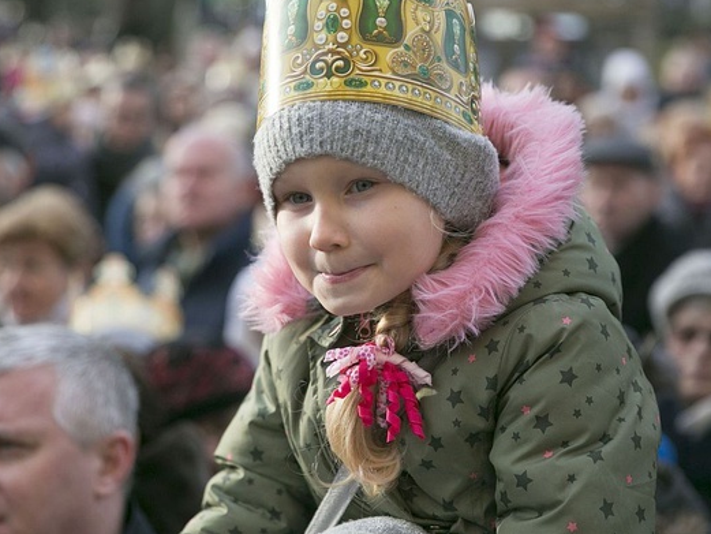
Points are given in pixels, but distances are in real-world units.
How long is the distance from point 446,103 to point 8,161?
22.1 ft

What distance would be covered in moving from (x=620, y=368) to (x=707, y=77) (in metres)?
15.5

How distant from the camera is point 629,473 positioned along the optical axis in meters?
2.20

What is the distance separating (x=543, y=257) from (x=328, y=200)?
35 cm

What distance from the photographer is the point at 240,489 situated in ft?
8.41

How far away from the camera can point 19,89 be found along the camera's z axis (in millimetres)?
20565

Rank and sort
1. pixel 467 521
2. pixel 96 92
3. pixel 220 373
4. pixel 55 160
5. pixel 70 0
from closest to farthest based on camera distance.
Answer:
pixel 467 521 → pixel 220 373 → pixel 55 160 → pixel 96 92 → pixel 70 0

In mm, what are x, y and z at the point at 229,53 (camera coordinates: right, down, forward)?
(-1868, -3168, 22459)

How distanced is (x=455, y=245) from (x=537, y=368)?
31 cm

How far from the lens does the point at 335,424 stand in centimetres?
235

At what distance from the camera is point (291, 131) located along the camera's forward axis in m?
2.37

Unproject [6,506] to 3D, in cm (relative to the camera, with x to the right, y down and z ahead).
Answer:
(-83, 57, 357)

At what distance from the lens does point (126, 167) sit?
10.8m

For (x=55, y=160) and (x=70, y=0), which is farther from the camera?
(x=70, y=0)

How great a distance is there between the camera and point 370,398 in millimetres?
2335

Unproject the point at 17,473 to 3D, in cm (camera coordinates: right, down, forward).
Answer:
(-81, 49, 359)

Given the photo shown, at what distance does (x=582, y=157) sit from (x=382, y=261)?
16.5 inches

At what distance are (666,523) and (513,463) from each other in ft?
5.44

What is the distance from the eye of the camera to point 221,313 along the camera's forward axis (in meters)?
6.98

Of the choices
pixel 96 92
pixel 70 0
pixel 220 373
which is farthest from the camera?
pixel 70 0

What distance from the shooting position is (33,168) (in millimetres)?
10556

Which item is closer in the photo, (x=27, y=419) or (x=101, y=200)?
(x=27, y=419)

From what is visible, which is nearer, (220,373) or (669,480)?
(669,480)
